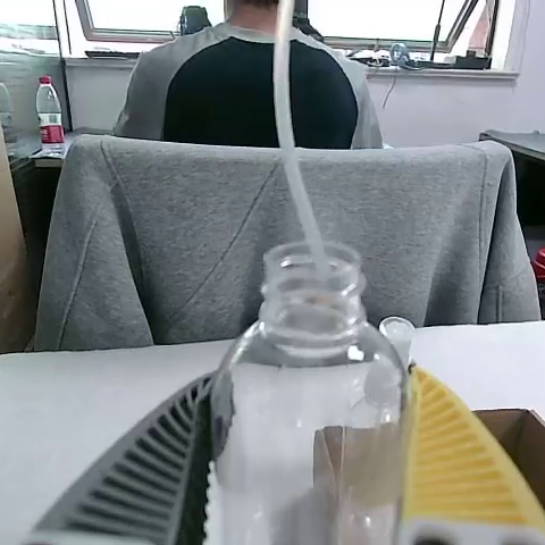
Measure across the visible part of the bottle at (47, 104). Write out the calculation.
Physical size ≈ 20.6 cm
Opposite edges: (44, 76), (54, 153)
Size in the image = sqrt((54 - 44)^2 + (153 - 76)^2) = 78 px
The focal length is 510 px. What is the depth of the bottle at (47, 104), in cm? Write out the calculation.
Distance from the camera = focal length * physical size / size in the image = 510 * 20.6 / 78 = 134.7 cm
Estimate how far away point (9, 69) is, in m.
1.315
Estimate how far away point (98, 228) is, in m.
0.503
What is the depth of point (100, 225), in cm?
50.3
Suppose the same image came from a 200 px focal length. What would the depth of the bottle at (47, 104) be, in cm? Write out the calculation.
Distance from the camera = focal length * physical size / size in the image = 200 * 20.6 / 78 = 52.8 cm
